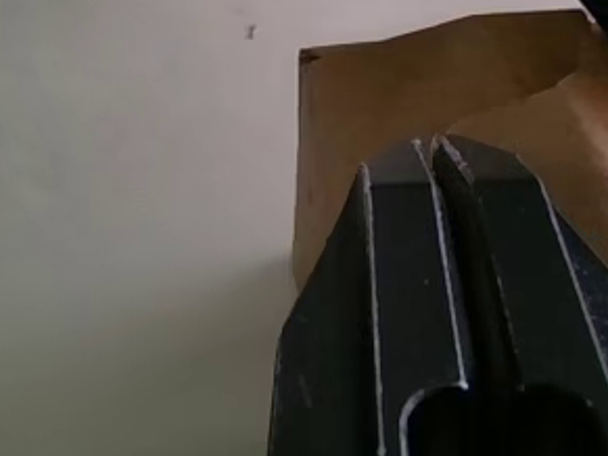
### Check whether the spot at pixel (473, 394) lies at a greater depth than the spot at pixel (11, 84). Yes or no?
no

### Give me the range from the camera to the spot at pixel (51, 300). Use millimeters. Spell it out.
one hundred eighty-three millimetres

### Is it the case that the spot at pixel (349, 109) is closer to the camera than the spot at pixel (124, 155)? Yes or no?
yes

### Measure the spot at pixel (349, 109) to the spot at pixel (124, 155), straight line. Use millimeters. Spell it out.
eighty-nine millimetres

### What distance is the spot at pixel (118, 120) from the camera at in millimeters? Spell it out.
two hundred nine millimetres

### how far between the spot at pixel (51, 300) and the spot at pixel (118, 120)
Use millimeters. Spell it out.
fifty-one millimetres

### So how far away from us is the spot at pixel (13, 178) in this picture in millimeters? Spell it out.
two hundred millimetres

### How much distance lies between the spot at pixel (11, 84) and the spot at pixel (13, 178), point to point in millimeters? Spell it out.
thirty-one millimetres

